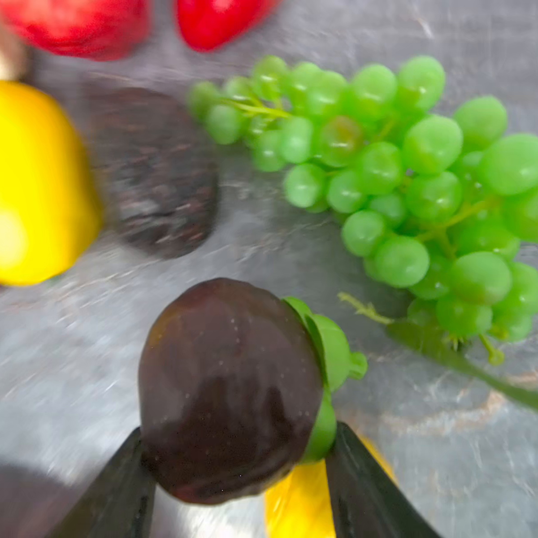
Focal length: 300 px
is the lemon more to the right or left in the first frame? Left
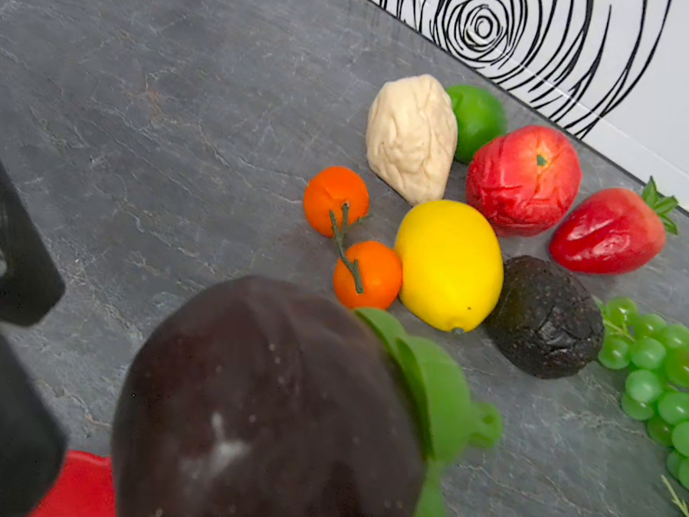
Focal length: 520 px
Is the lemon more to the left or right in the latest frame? Right
